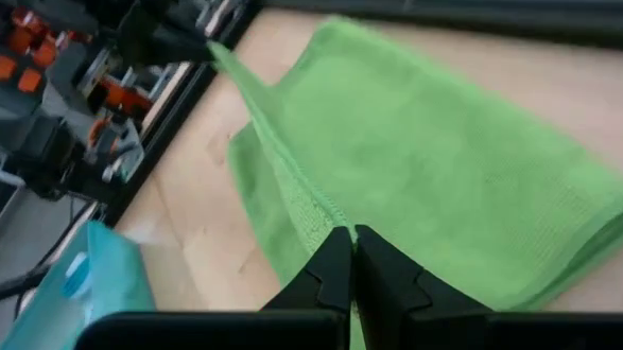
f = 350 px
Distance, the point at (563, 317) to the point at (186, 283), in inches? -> Approximately 14.0 in.
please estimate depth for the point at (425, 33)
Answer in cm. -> The camera is 27.3 cm from the point at (425, 33).
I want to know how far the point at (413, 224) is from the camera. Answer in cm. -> Somewhere near 20.2 cm.
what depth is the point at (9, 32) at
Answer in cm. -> The depth is 195.8 cm.
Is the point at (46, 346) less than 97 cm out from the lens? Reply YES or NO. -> YES
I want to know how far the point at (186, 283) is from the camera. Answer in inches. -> The camera is 13.5 in from the point at (186, 283).
